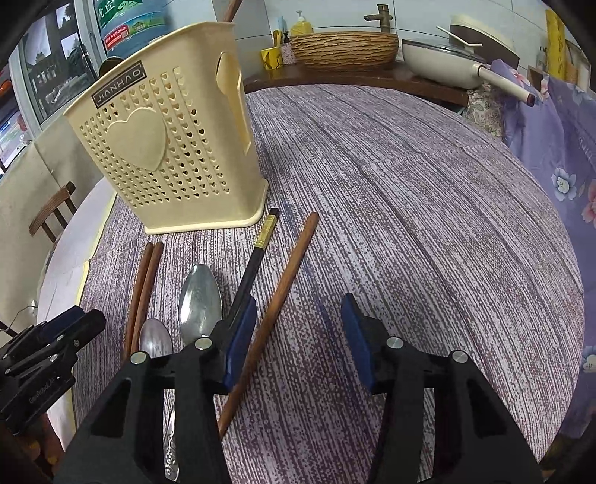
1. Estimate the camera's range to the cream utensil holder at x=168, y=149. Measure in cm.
13 centimetres
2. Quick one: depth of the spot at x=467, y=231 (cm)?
15 centimetres
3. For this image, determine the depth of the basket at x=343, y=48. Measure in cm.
48 centimetres
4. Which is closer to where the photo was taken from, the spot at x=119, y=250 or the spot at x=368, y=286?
the spot at x=368, y=286
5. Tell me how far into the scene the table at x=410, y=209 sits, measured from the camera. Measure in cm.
17 centimetres
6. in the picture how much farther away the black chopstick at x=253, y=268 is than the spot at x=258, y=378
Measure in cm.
4 centimetres
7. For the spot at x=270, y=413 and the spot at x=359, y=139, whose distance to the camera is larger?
the spot at x=359, y=139
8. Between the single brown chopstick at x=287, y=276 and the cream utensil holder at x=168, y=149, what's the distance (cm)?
12 centimetres
